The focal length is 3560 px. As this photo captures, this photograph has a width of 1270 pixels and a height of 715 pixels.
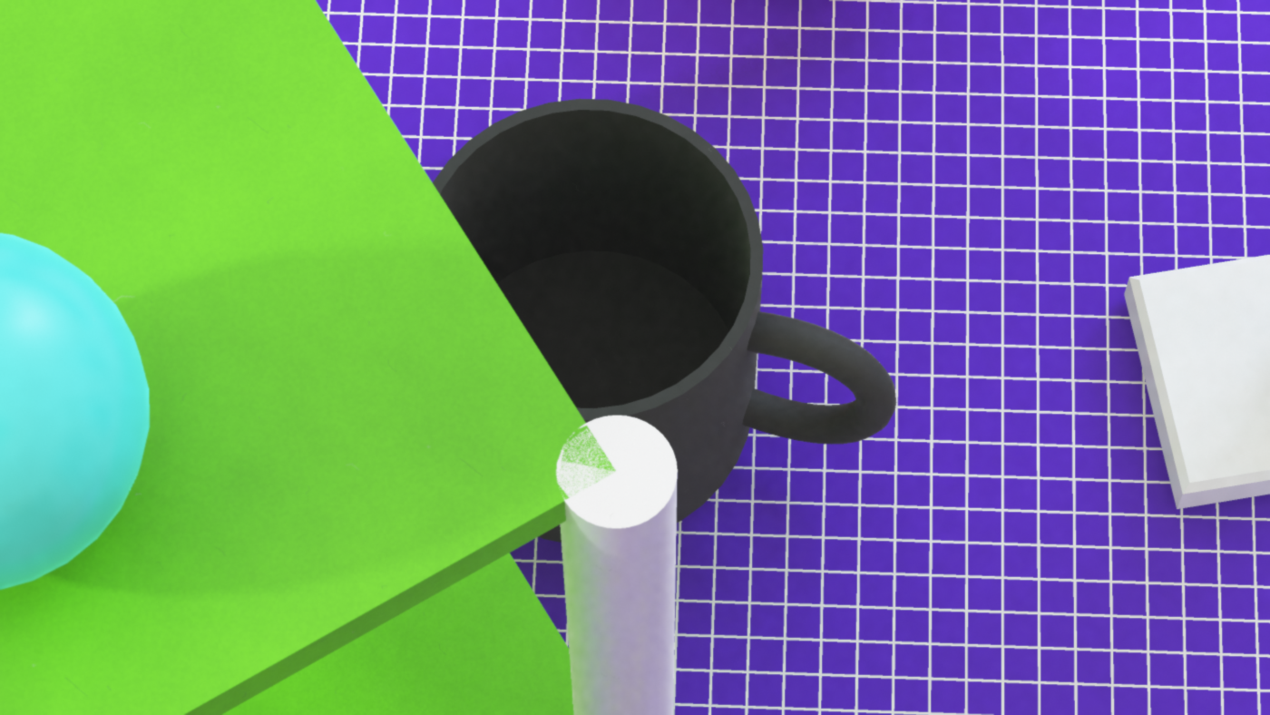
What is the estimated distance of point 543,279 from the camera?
3.066 feet

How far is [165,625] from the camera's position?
573mm

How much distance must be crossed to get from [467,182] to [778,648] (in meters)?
0.143

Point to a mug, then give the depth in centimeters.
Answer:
(648,283), 93.4 centimeters

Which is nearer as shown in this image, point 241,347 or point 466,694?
point 241,347

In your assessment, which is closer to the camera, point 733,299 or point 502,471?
point 502,471

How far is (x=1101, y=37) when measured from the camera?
0.966 m

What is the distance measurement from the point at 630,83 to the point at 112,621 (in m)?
0.413

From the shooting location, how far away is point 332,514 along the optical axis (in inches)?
22.85

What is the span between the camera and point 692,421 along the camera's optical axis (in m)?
0.854

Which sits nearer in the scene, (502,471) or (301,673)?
(502,471)

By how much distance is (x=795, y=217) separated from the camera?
946 mm

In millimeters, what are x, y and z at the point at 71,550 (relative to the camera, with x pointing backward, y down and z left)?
(-551, 30, 87)

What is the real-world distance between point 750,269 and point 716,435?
5.2 cm

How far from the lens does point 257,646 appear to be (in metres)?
0.572

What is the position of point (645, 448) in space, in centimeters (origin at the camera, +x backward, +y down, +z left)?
(-58.5, 1.5, -0.2)

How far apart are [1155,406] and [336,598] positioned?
38.9 centimetres

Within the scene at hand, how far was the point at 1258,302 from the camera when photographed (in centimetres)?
91.9
